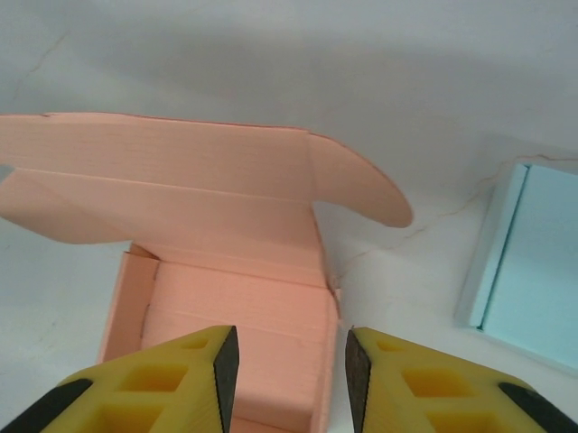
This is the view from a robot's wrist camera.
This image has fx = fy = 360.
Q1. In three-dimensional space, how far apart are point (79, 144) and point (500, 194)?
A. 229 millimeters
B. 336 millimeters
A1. A

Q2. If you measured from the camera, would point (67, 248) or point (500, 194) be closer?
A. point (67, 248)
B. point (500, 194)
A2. B

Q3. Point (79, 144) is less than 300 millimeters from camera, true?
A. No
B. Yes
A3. B

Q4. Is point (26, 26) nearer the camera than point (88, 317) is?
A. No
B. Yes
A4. A

